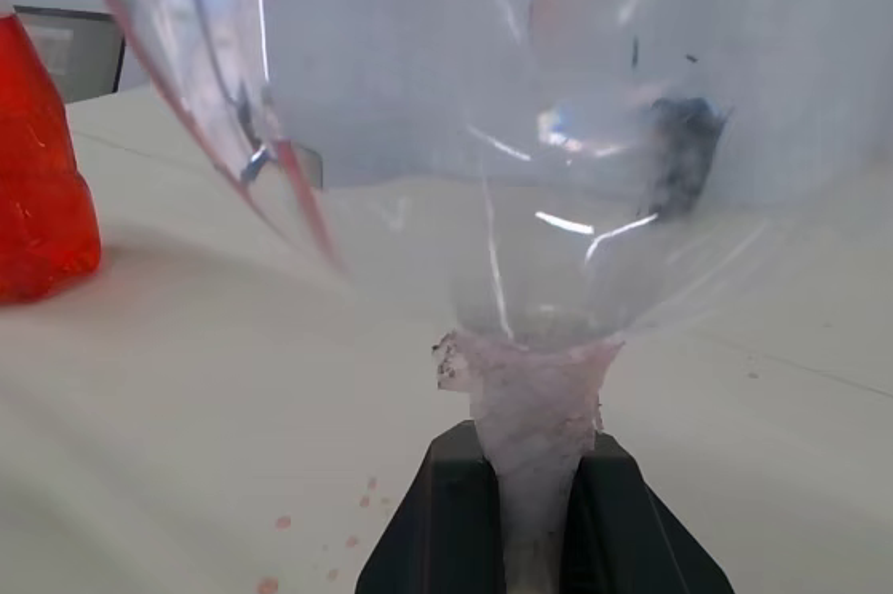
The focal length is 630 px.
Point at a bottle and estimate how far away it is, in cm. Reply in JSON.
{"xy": [21, 225], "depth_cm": 24.0}
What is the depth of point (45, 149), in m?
0.24
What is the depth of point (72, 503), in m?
0.16
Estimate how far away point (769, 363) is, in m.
0.19
